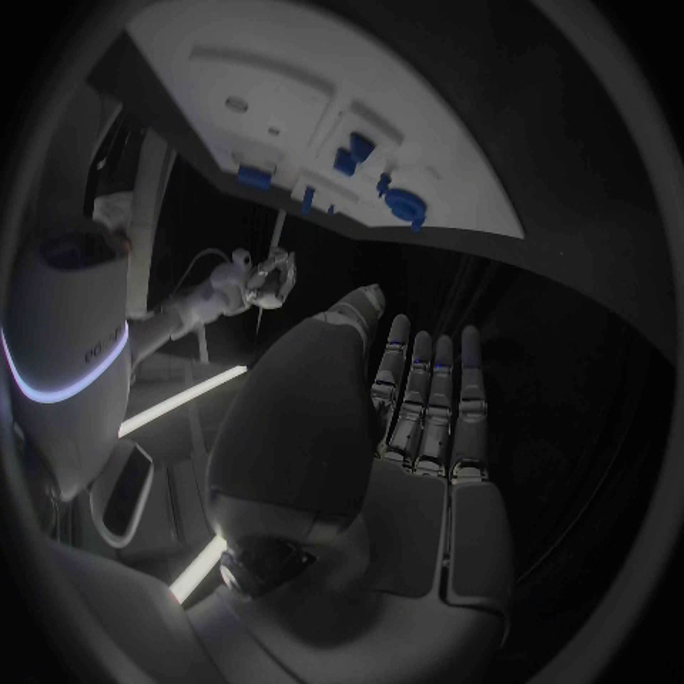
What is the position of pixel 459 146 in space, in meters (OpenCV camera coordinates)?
(0.087, -0.121, 0.105)

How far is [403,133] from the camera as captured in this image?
0.122m

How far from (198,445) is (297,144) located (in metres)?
2.043

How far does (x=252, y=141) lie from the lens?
18.8 centimetres

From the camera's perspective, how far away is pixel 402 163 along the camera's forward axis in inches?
6.50

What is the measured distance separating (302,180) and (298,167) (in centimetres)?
2.8

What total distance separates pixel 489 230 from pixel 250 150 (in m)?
0.321

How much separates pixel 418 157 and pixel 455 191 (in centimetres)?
5.6

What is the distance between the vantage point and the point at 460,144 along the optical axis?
103 millimetres

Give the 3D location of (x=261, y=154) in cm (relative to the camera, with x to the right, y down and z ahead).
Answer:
(-11.4, -20.6, 20.5)

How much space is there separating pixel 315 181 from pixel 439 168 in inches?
8.11

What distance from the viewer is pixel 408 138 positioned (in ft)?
0.414

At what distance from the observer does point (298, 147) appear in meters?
0.182

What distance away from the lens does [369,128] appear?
122 mm

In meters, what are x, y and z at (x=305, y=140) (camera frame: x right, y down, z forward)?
(-0.043, -0.175, 0.166)

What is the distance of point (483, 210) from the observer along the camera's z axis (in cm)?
16.5

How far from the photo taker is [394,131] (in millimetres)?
122
